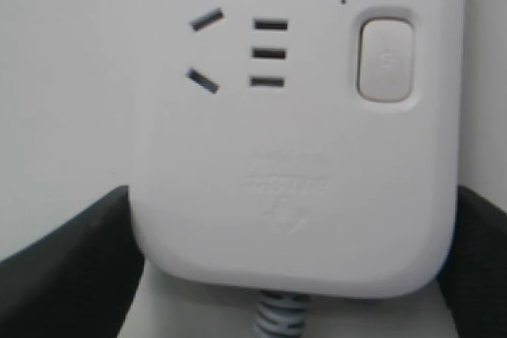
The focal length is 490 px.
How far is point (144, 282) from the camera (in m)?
0.132
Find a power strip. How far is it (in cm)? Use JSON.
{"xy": [300, 86], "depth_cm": 10.4}
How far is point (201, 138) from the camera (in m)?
0.105
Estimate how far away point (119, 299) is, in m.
0.108
